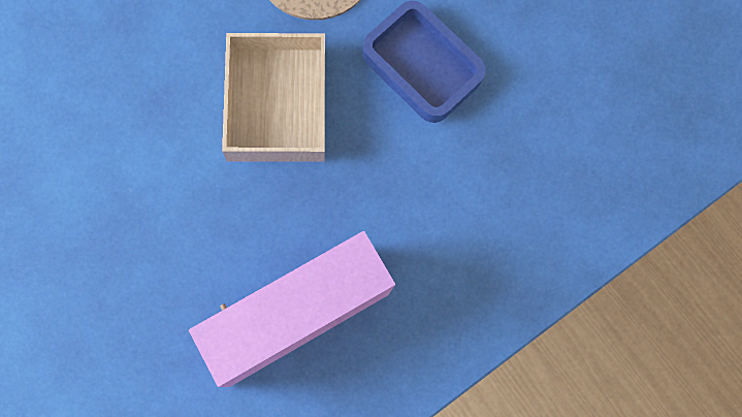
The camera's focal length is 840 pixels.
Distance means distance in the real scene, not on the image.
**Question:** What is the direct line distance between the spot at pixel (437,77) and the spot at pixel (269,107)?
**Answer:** 13.9 centimeters

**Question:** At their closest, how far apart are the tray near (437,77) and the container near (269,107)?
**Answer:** 3.1 centimeters

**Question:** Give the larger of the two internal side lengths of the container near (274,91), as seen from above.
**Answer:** 9.1 centimeters

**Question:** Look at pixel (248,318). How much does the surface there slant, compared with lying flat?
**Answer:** 0°

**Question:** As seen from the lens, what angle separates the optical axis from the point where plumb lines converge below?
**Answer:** 12°

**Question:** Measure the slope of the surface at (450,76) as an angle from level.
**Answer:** 0°

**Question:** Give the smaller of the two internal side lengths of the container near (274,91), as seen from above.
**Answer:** 7.2 centimeters

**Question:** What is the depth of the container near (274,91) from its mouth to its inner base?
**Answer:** 2.7 centimeters

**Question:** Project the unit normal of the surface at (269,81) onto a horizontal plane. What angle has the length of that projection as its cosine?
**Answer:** 90°

